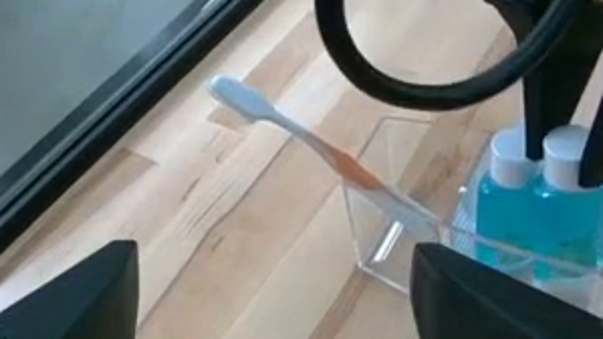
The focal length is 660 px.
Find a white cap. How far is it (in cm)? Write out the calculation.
Pixel: (513, 170)
Opposite edges: (500, 131), (518, 187)
Size in pixels = sqrt((518 - 500)**2 + (187 - 131)**2) = 59 px
True size ~ 2.8 cm
Depth = focal length * true size / size in pixels = 660 * 2.8 / 59 = 31.3 cm
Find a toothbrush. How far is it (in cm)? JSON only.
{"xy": [243, 97], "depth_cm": 29.0}
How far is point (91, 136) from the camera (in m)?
0.523
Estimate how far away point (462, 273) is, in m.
0.092
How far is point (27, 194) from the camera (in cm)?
49.2
